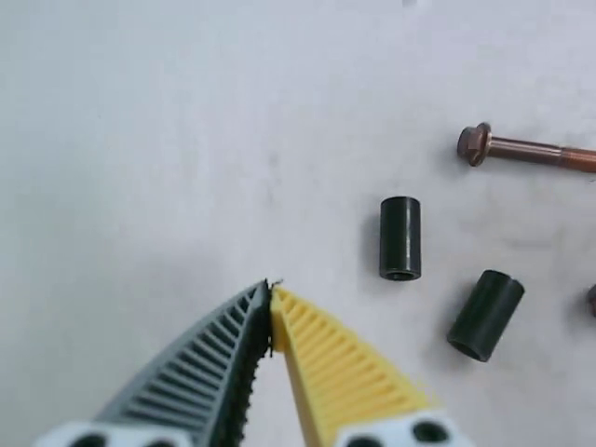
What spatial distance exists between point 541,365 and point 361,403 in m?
0.132

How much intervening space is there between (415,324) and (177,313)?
0.373ft

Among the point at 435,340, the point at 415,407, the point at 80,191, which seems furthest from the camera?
the point at 80,191

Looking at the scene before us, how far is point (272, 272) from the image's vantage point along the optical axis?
0.676ft

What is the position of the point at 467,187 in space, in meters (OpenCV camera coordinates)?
(0.083, -0.019, 0.208)

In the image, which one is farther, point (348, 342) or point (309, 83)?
point (309, 83)

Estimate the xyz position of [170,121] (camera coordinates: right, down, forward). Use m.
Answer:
(-0.077, -0.062, 0.251)

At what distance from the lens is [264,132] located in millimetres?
237

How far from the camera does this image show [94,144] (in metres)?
0.255

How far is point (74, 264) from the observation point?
22.9cm

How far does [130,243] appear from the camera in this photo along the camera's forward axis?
0.226 meters

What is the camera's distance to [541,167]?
0.210m

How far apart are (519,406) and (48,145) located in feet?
0.950

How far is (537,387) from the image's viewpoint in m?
0.176

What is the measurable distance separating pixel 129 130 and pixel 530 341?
9.45 inches

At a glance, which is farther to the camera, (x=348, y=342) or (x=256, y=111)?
(x=256, y=111)

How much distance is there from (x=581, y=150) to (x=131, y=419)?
0.736ft

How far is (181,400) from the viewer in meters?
0.085

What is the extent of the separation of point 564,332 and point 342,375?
0.139 meters

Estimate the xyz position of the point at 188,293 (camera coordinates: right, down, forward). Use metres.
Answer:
(-0.055, 0.034, 0.209)

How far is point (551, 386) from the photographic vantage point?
17.6cm

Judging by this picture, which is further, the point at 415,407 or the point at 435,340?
the point at 435,340

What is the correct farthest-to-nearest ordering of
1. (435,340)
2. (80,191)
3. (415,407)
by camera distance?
(80,191)
(435,340)
(415,407)
